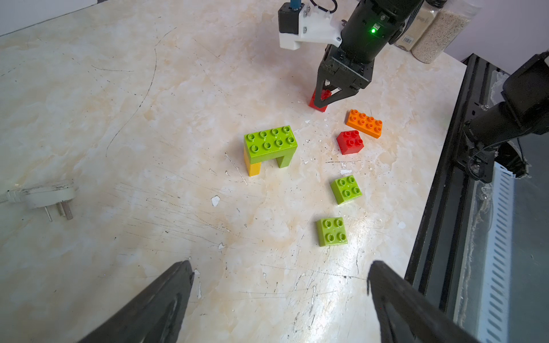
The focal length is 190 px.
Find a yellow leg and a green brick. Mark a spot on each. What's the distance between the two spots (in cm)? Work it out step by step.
Yellow leg: at (254, 168), depth: about 26.4 cm
Green brick: at (330, 226), depth: about 24.6 cm
Difference in the image plane: about 12.2 cm
Depth difference = 26.4 - 24.6 = 1.8 cm
Total distance = sqrt(difference in the image plane^2 + depth difference^2) = sqrt(12.2^2 + 1.8^2) = 12.3 cm
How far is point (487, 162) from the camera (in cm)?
35.1
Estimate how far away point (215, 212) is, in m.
0.252
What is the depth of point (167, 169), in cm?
26.6
